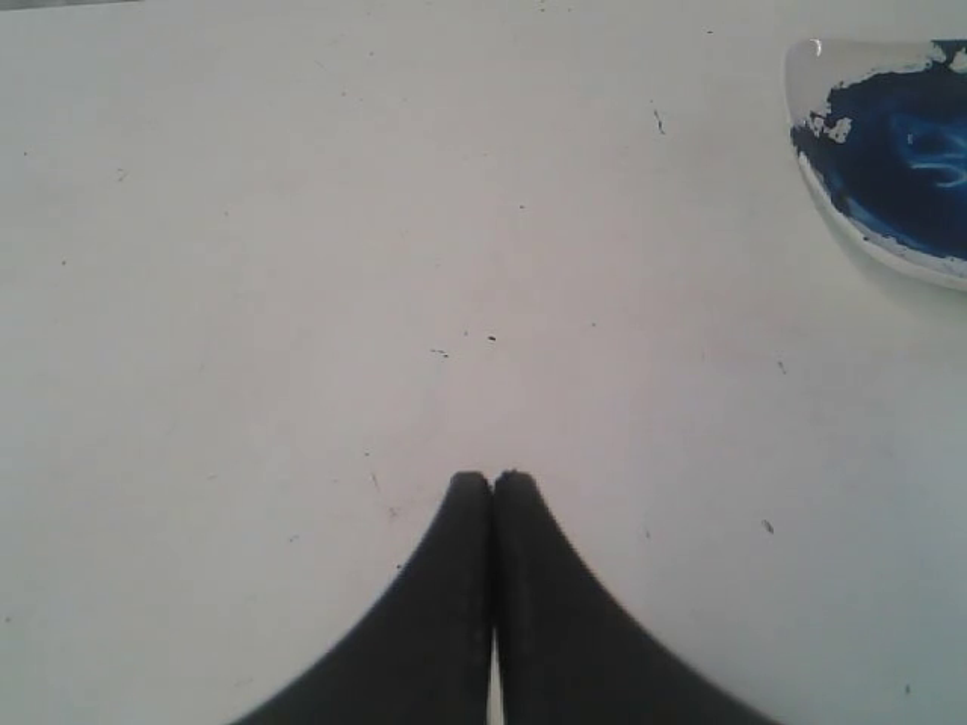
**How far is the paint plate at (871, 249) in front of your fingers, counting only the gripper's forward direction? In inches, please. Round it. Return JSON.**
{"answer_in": 9}

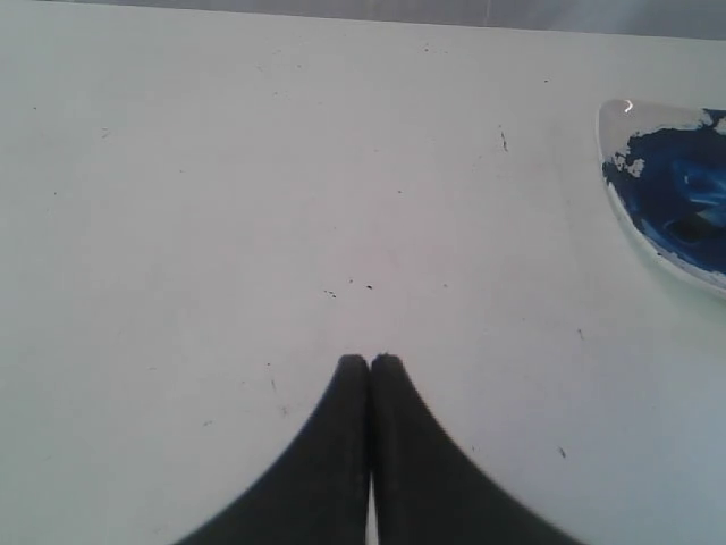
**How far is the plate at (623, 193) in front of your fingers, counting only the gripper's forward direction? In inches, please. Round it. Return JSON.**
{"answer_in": 11}

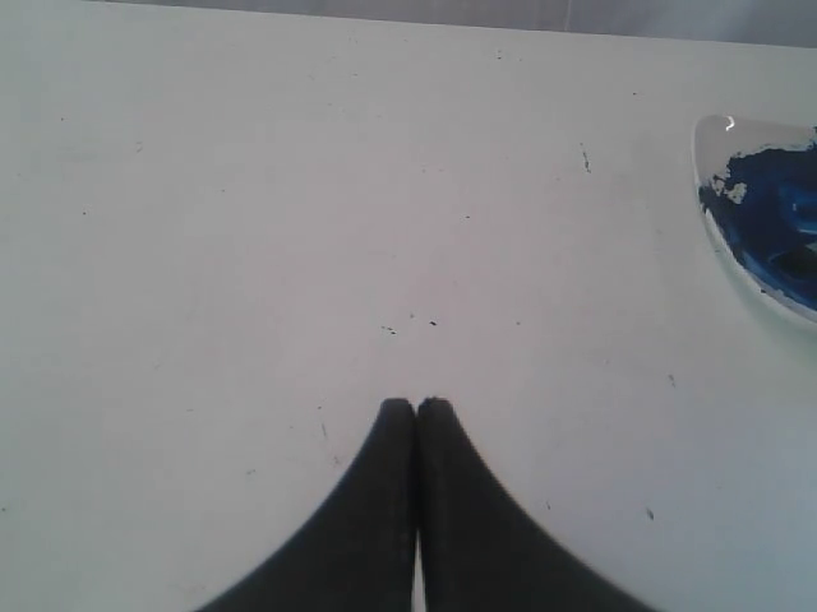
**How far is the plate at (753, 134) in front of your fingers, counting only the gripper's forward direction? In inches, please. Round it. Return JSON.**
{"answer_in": 14}

